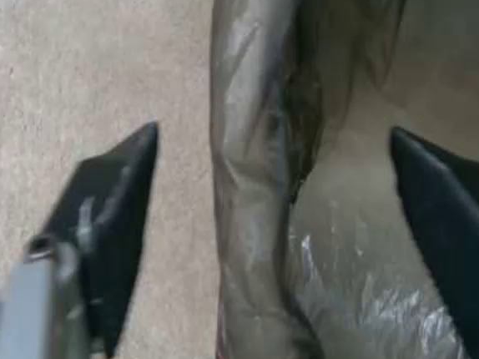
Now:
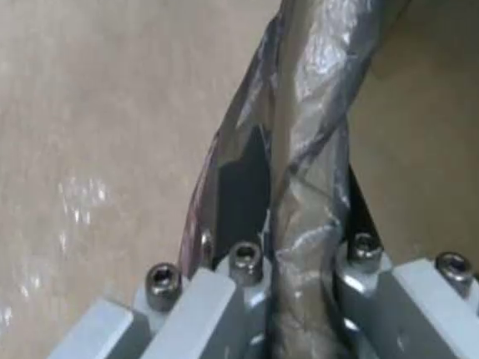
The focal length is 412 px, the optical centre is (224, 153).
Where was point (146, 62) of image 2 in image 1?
out of view
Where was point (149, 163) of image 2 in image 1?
[200, 141]
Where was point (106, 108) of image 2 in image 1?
[131, 74]
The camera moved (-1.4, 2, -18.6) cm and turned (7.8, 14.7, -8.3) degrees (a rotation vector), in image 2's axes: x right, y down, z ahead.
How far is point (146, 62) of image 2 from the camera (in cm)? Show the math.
Match in image 1: out of view, so can't triangulate
Depth ≈ 55.7 cm
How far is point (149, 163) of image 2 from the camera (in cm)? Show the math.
Match in image 1: (200, 141)
Lens distortion: small
With the camera's turn undone = (200, 141) rotated by (-7.8, -14.7, 8.3) degrees = (88, 187)
Disparity in x = 88 - 149 = -61 px
Pixels from centre = 88 - 224 = -136 px
Depth = (focal length * move right - pixels from centre * move ahead) / disparity = (412 * (-1.4) - (-136) * (-18.6)) / (-61) = (-576.8 - 2529.6) / (-61) = -3106.4 / (-61) = 50.9 cm
